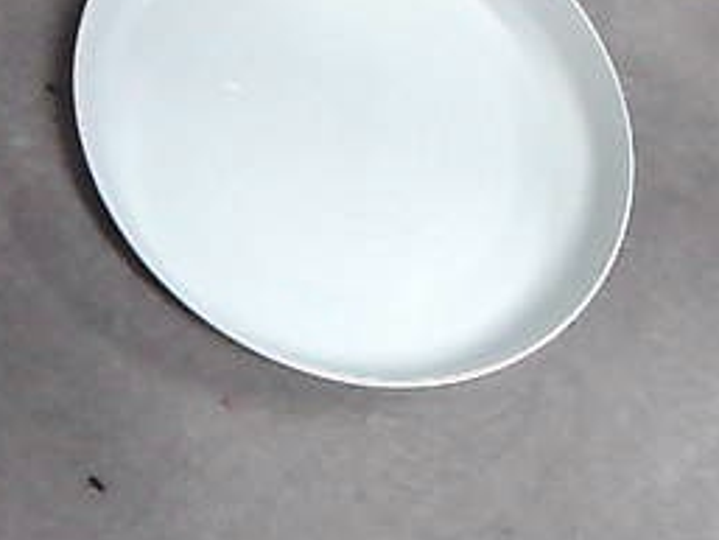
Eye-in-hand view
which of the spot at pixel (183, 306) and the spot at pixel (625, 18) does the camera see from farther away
the spot at pixel (625, 18)
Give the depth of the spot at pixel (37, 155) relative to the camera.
15.5 inches
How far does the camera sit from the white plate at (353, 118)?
16.8 inches
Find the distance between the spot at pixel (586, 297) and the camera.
16.4 inches
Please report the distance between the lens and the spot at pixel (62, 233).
15.2 inches
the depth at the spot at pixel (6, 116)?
15.5 inches
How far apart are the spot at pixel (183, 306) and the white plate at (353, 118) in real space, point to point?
3.5 inches
